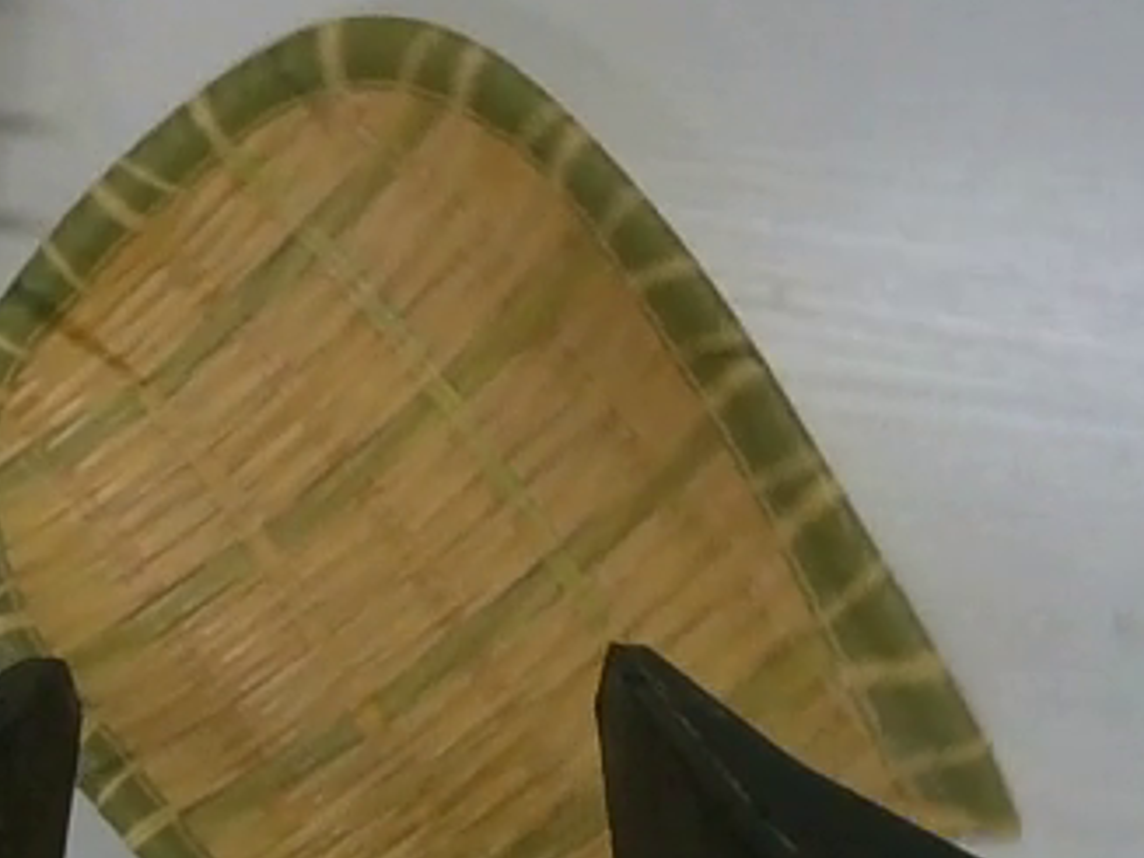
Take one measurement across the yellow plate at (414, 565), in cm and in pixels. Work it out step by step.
True span ~ 16.2 cm
Opposite edges: (103, 812), (761, 354)
Apparent span = sqrt((761 - 103)**2 + (812 - 354)**2) = 802 px
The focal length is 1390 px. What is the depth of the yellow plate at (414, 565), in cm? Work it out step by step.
Depth = focal length * true span / apparent span = 1390 * 16.2 / 802 = 28.1 cm
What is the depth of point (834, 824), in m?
0.094
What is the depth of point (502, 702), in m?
0.281
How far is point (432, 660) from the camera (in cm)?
28.8
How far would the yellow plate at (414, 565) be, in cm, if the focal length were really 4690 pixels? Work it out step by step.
Depth = focal length * true span / apparent span = 4690 * 16.2 / 802 = 94.7 cm
